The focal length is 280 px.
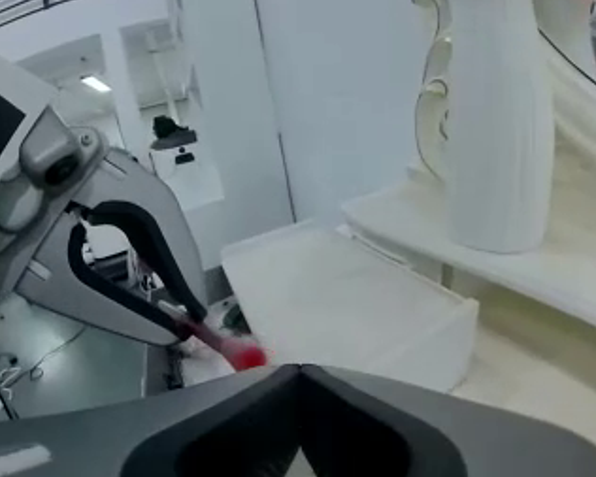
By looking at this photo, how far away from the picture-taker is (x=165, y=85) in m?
3.242

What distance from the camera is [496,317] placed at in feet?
0.840

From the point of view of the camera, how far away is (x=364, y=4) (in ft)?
1.300

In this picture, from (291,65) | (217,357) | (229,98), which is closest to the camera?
(217,357)

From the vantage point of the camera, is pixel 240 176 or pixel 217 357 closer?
pixel 217 357

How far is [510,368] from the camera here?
203 mm

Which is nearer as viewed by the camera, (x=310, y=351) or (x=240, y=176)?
(x=310, y=351)

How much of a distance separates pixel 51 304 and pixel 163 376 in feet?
0.480

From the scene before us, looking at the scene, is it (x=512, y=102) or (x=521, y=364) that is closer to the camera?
(x=512, y=102)

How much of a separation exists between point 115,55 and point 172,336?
344.8 centimetres

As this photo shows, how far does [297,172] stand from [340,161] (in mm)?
324

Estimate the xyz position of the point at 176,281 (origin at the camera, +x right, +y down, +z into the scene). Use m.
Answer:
(-0.073, 0.027, 0.164)

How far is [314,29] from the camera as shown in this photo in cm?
57.0

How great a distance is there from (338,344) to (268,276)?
12.5cm

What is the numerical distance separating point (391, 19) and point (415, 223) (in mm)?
330

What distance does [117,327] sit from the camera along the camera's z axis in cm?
13.9

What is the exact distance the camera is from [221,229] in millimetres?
1065

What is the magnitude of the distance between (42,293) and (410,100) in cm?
47.9

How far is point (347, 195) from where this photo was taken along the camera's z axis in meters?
0.685

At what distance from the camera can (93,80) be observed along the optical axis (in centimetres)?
289.4

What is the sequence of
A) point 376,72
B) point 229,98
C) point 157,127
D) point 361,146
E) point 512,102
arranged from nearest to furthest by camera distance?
point 512,102 < point 376,72 < point 361,146 < point 229,98 < point 157,127

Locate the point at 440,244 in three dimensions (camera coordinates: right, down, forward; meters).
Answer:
(0.134, 0.006, 0.252)

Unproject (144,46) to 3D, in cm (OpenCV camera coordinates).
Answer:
(-188.7, -231.8, 279.8)
